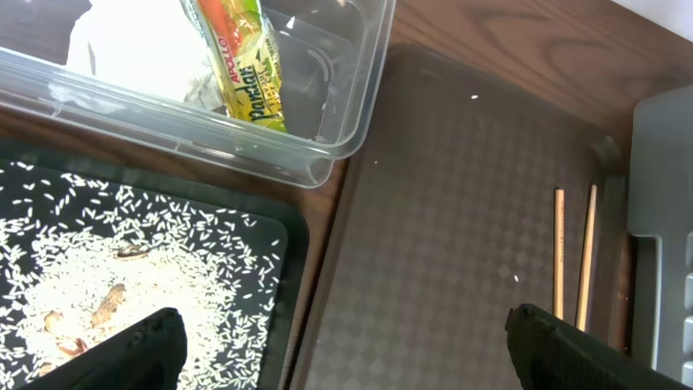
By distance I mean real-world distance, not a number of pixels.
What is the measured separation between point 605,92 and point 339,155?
0.382 metres

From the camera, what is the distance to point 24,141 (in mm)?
255

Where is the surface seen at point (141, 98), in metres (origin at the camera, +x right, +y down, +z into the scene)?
(-0.112, -0.053, 0.199)

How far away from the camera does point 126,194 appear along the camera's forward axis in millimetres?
267

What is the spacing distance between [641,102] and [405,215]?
33.8 centimetres

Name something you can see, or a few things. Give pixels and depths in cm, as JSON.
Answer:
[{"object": "black tray", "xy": [261, 228], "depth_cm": 29.2}, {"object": "wrapper", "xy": [233, 65], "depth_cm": 27.1}, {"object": "napkin", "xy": [132, 49], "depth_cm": 27.1}, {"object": "rice", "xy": [149, 274], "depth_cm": 26.5}]

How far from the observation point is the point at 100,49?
0.875 feet

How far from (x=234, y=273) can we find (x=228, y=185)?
0.226 ft

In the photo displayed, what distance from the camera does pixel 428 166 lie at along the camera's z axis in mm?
343

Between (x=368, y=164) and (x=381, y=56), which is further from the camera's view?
(x=368, y=164)

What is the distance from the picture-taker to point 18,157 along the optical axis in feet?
0.823

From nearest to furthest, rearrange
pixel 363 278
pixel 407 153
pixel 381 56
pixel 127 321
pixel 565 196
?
pixel 381 56 → pixel 127 321 → pixel 363 278 → pixel 407 153 → pixel 565 196

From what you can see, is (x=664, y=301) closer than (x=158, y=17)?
No

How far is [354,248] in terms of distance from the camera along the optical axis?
0.312 meters

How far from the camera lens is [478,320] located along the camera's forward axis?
1.103 feet

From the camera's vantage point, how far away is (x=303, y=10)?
1.078ft

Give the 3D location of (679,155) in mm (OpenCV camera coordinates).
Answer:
(343, -40, 376)

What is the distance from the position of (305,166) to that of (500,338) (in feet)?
0.784
